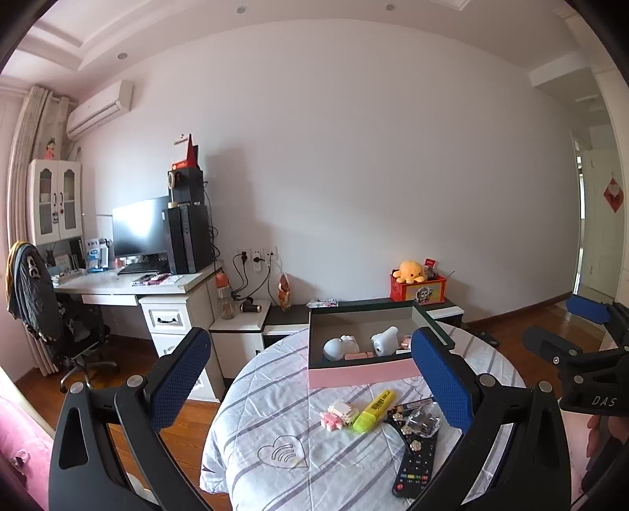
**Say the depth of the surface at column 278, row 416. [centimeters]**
32.0 centimeters

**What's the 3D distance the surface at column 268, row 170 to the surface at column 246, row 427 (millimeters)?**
1391 millimeters

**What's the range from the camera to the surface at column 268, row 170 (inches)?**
55.9 inches

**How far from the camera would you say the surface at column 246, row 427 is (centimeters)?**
29.3 centimeters

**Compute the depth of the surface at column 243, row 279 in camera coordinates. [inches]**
60.1 inches

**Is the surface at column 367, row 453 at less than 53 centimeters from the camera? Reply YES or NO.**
YES

